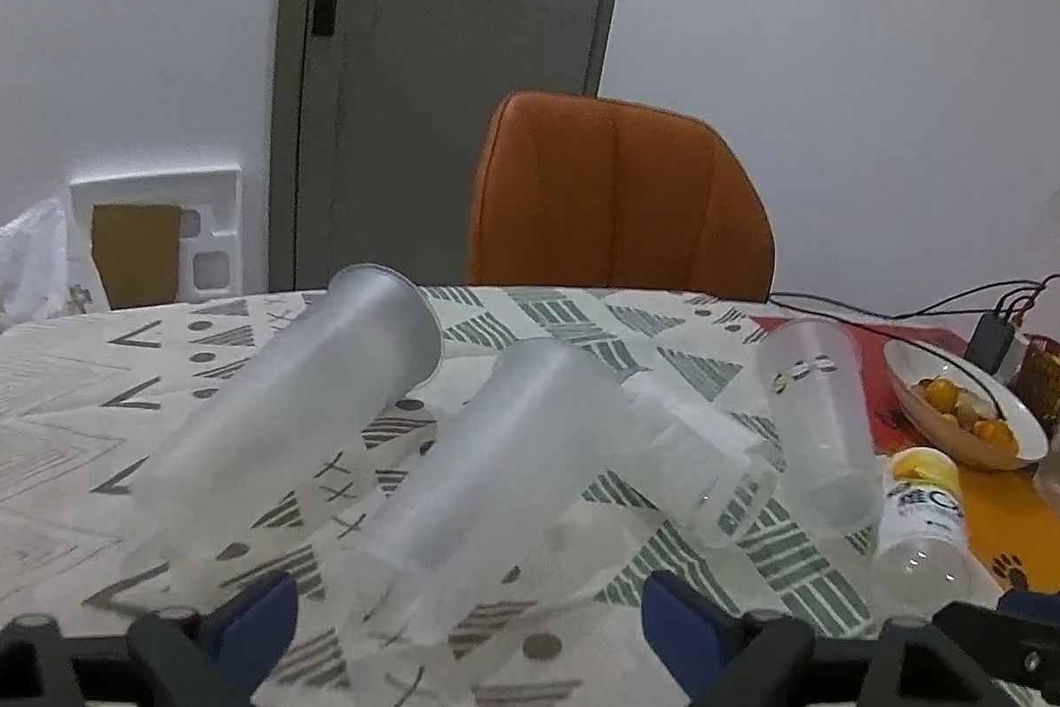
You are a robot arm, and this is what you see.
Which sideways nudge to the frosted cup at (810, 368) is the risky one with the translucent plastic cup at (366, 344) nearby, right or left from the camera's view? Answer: left
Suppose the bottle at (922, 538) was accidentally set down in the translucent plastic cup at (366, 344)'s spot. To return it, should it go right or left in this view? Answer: right
